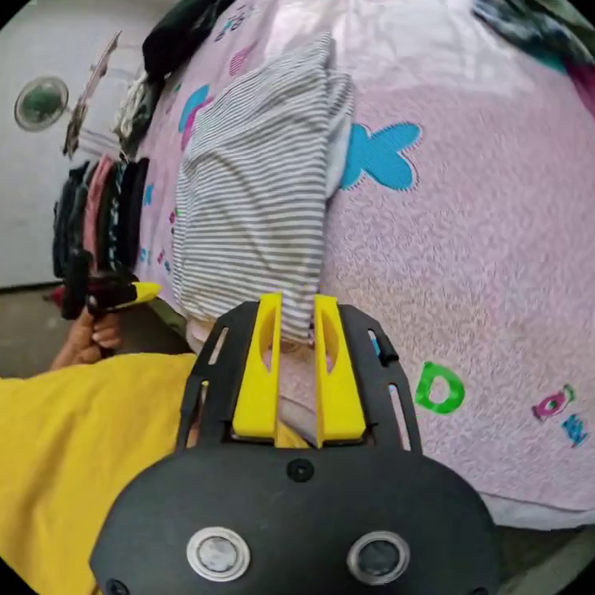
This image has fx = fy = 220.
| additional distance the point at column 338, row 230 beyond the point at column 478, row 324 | 8 centimeters. |
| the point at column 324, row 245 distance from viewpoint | 24 centimeters. |
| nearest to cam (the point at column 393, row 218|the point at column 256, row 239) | The point at column 393, row 218. |
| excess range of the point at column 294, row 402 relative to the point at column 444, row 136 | 12 centimeters. |
